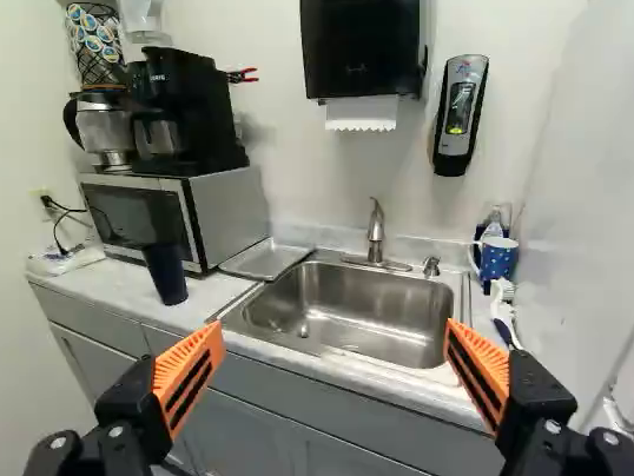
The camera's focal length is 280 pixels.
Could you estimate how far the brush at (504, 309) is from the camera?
approx. 64.9 centimetres
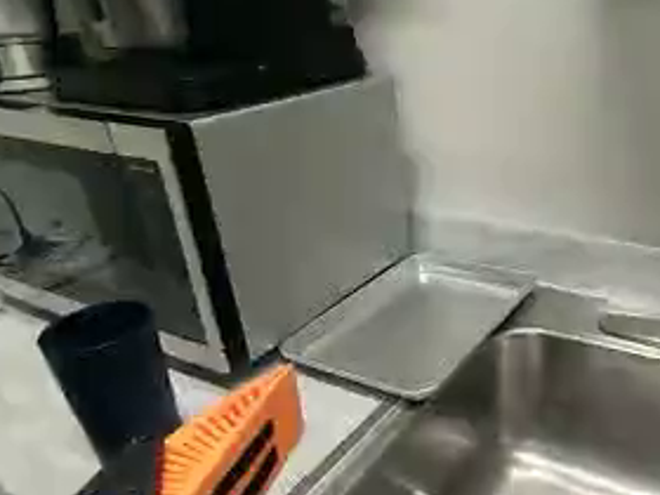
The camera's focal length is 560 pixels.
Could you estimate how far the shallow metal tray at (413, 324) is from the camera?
approx. 75.6 centimetres
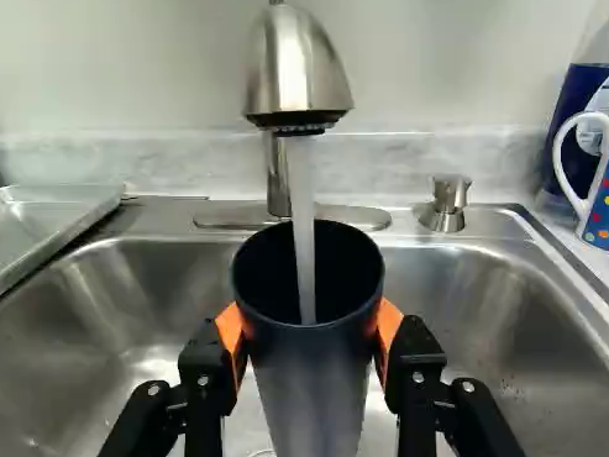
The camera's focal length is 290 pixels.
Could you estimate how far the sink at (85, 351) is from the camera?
approx. 34.9 centimetres
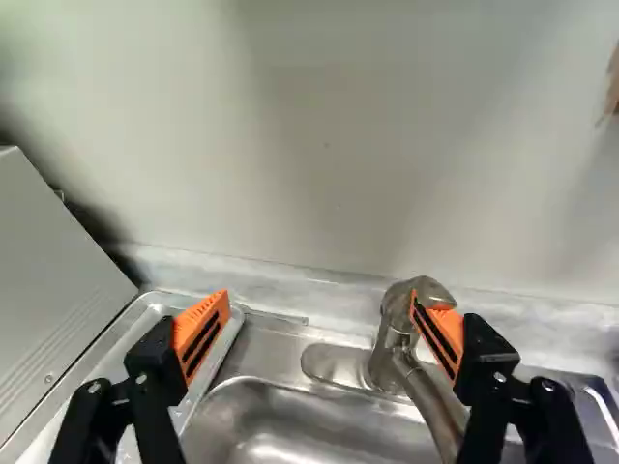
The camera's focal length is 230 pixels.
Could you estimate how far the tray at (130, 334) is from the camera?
approx. 41.1 centimetres
